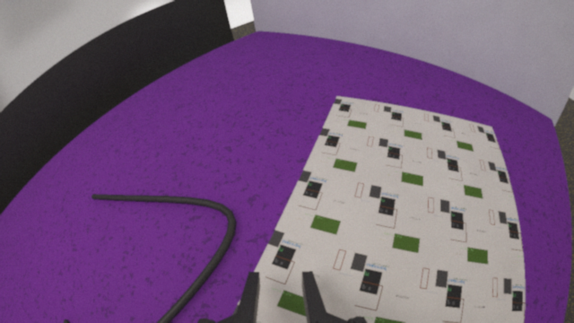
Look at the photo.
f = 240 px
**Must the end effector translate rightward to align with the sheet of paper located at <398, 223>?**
yep

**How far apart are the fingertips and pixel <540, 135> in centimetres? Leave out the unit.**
38.0

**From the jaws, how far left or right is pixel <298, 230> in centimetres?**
right 1.3

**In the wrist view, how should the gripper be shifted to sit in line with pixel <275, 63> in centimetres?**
left 0.7 / up 20.8

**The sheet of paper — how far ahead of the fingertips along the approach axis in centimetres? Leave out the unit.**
3.1

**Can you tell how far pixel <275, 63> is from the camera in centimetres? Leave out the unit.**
39.0

